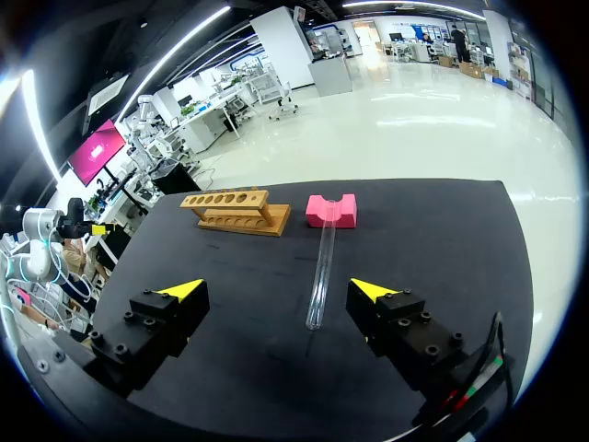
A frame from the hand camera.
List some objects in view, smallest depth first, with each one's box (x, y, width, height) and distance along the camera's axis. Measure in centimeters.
clear glass test tube: [306, 200, 30, 131]; 26.1 cm
pink test tube holder: [306, 194, 51, 34]; 29.0 cm
wooden test tube rack: [180, 190, 111, 47]; 41.2 cm
white office chair: [248, 71, 34, 34]; 275.1 cm
white desk: [175, 91, 65, 47]; 297.9 cm
white office chair: [269, 83, 29, 38]; 318.4 cm

